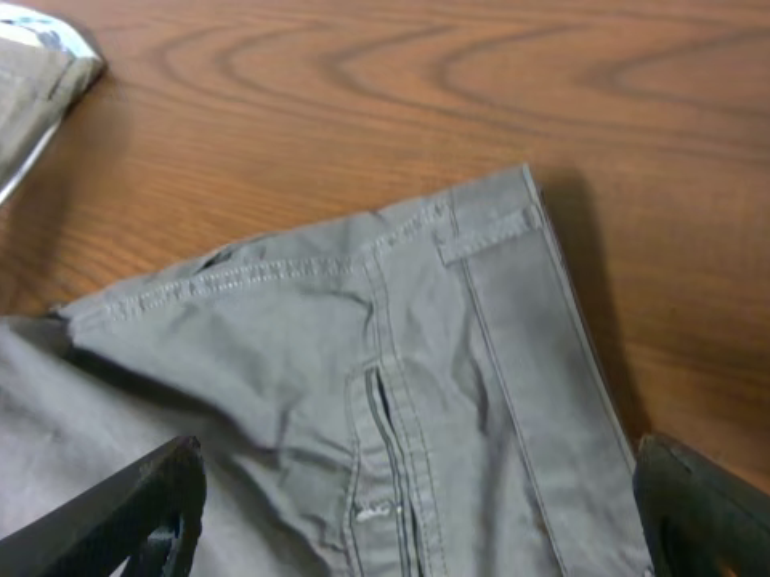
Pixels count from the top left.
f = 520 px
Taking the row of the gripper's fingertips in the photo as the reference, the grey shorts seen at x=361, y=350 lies above it.
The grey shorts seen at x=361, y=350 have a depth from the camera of 261mm.
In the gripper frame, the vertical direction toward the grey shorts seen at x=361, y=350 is down.
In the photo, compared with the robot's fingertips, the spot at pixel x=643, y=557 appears lower.
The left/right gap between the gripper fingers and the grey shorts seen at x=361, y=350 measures 28mm to the left.
